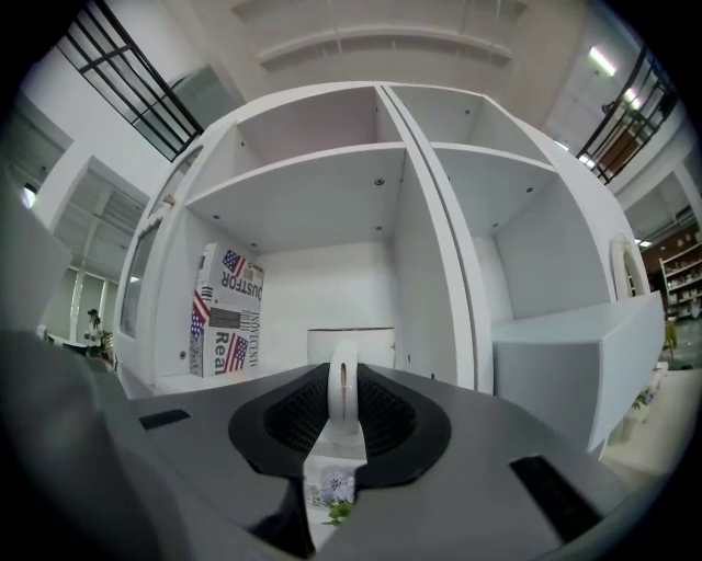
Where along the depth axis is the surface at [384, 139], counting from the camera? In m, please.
0.324 metres.
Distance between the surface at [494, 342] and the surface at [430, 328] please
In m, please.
Best guess: 0.068 metres.
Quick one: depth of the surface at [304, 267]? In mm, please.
Around 420 millimetres.
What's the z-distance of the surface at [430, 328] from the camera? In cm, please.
It's 16.7 centimetres away.
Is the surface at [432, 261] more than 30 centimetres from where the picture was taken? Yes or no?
No.
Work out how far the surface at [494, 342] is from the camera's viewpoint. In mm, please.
108 millimetres from the camera.
